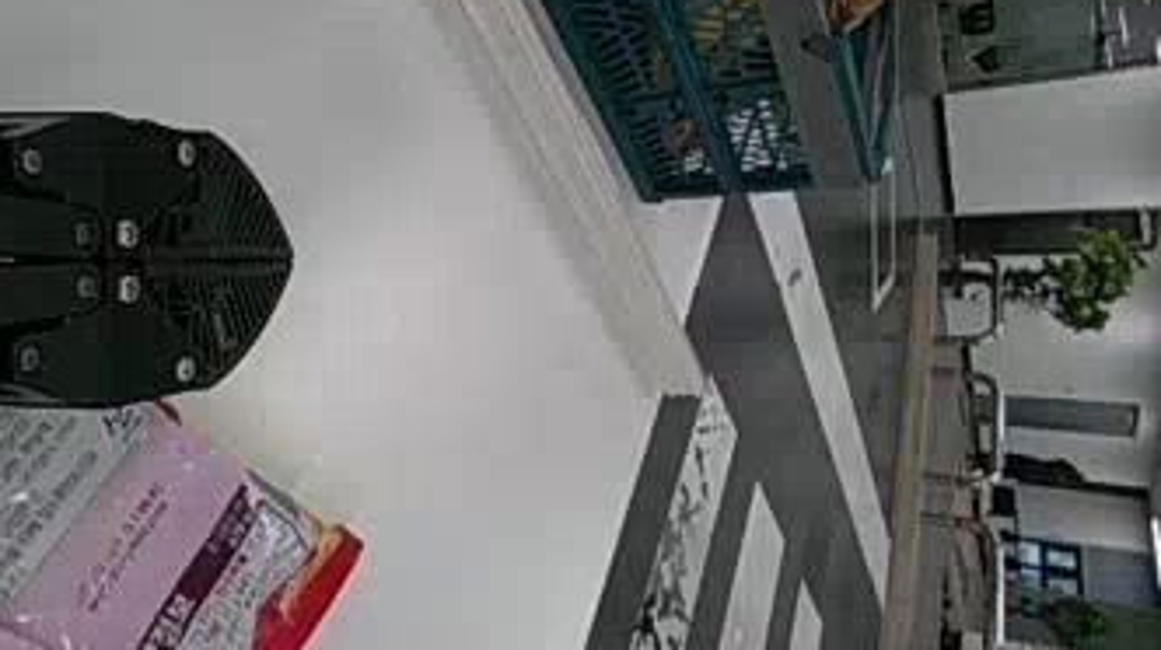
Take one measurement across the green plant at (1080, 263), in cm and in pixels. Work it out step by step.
Actual size ≈ 85.3 cm
Edges: (1048, 309), (1102, 232)
Apparent size = √((1102 - 1048)² + (309 - 232)²) = 94 px
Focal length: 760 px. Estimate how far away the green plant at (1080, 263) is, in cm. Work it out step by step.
Distance = focal length · actual size / apparent size = 760 · 85.3 / 94 = 689.7 cm
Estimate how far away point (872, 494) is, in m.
5.252
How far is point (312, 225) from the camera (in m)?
0.310
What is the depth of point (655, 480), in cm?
233.1
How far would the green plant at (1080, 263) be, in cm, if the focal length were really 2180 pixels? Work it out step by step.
Distance = focal length · actual size / apparent size = 2180 · 85.3 / 94 = 1978.2 cm
